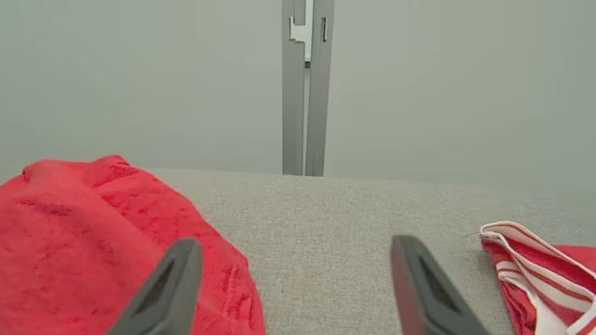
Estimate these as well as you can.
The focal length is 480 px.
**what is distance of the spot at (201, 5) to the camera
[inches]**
That's 30 inches.

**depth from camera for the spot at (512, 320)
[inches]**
12 inches or so.

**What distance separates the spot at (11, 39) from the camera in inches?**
I'd say 32 inches.

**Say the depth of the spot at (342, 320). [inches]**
Depth: 12 inches.

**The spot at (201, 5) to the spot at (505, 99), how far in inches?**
It comes to 20 inches.

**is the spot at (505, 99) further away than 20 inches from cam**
yes

